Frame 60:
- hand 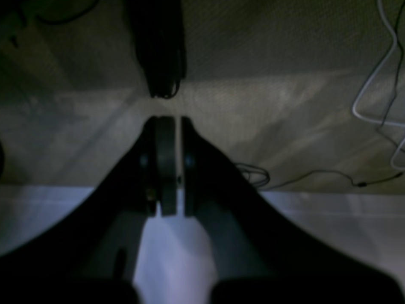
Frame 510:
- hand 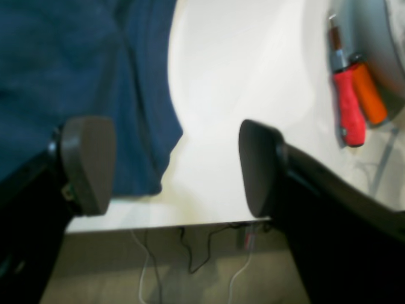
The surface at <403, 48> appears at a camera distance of 30.5 cm.
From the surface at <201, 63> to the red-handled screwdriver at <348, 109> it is 17.5 cm.
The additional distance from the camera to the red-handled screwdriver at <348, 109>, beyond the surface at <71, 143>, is 20.1 cm.
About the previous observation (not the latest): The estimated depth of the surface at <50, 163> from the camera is 99.6 cm.
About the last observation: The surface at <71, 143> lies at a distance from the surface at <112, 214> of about 12.5 cm.
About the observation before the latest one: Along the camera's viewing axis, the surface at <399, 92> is 68.6 cm out.
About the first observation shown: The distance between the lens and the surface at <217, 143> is 86.1 cm.
